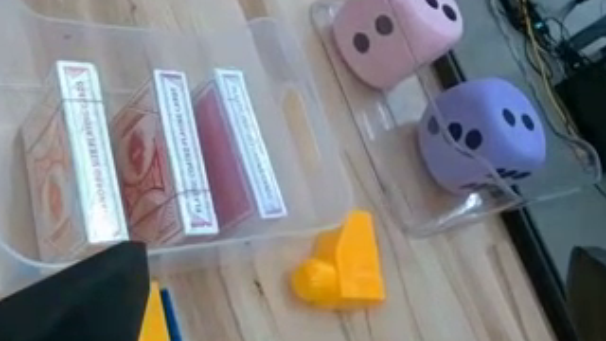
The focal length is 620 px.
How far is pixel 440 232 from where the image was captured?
0.526 m

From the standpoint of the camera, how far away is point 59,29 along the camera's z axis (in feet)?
1.231

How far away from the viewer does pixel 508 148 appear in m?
0.497

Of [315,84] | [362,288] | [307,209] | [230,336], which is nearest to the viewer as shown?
[230,336]

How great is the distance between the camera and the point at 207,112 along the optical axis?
1.130ft

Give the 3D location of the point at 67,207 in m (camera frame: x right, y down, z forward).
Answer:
(-0.108, 0.017, 0.281)

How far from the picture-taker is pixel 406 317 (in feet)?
1.515

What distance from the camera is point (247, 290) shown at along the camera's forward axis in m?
0.386

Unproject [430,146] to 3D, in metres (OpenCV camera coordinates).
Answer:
(0.110, -0.020, 0.530)

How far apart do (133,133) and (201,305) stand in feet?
0.356

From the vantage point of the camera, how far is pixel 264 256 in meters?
0.405

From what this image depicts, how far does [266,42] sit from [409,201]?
17.8cm

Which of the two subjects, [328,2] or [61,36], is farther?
[328,2]

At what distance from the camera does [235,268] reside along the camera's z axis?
38.8cm

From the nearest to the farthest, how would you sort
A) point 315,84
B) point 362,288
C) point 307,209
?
point 362,288 < point 307,209 < point 315,84

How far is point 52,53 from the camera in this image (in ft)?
1.213

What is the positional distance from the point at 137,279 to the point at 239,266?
0.293 m

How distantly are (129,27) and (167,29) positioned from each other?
31mm

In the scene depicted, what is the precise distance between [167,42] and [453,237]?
290mm

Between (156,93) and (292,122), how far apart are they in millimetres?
172

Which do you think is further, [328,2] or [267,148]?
[328,2]

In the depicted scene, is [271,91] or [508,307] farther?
[508,307]

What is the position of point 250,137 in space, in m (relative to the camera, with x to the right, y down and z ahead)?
(-0.029, -0.018, 0.341)
